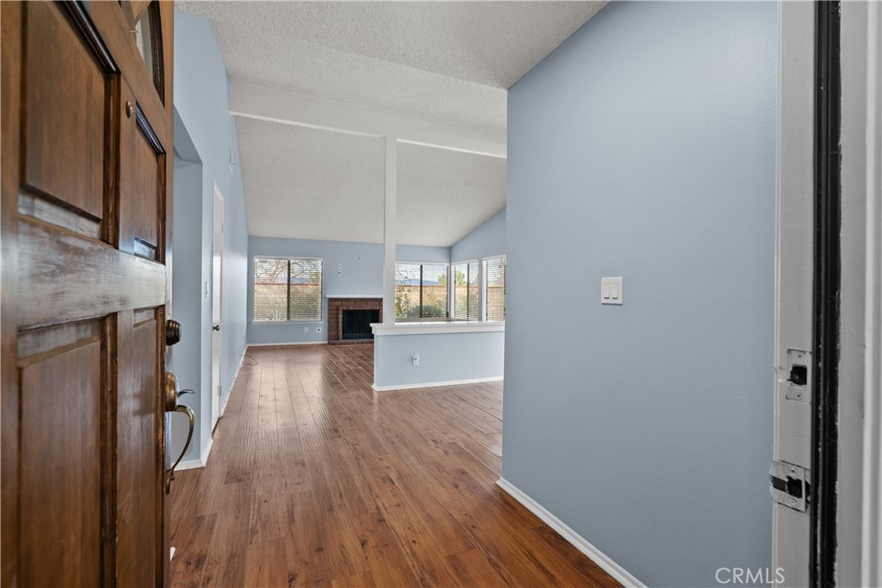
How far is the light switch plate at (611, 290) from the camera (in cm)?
168.9
